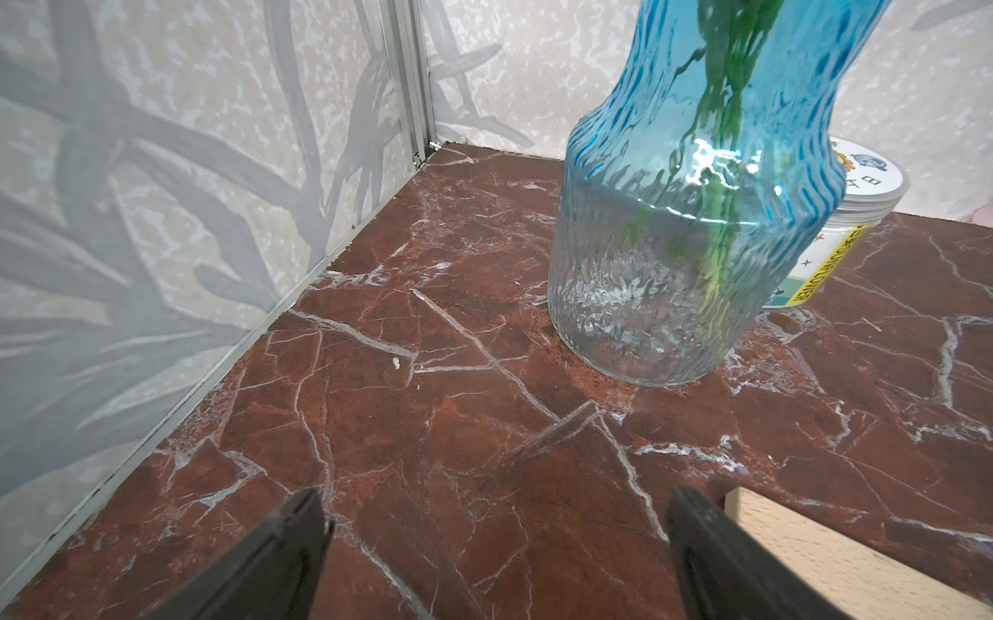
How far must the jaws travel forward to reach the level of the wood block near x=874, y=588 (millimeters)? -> 14 mm.
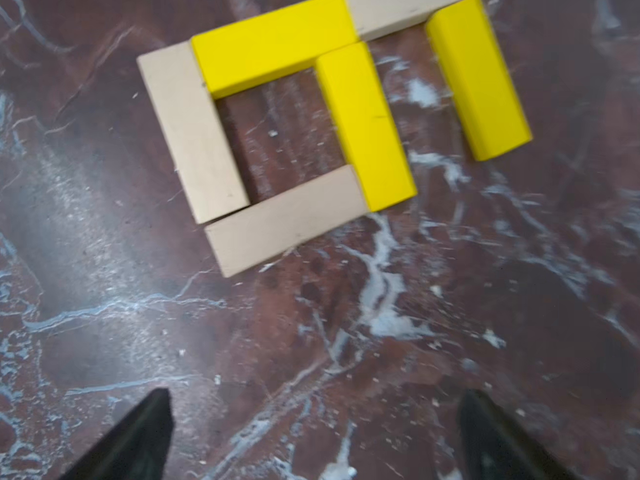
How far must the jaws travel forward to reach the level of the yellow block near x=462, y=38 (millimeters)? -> 164 mm.
